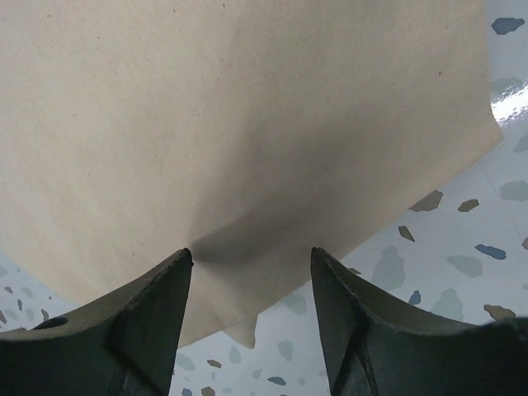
distance from fingertips to the cloth at column 247, row 124? About 5.8 cm.
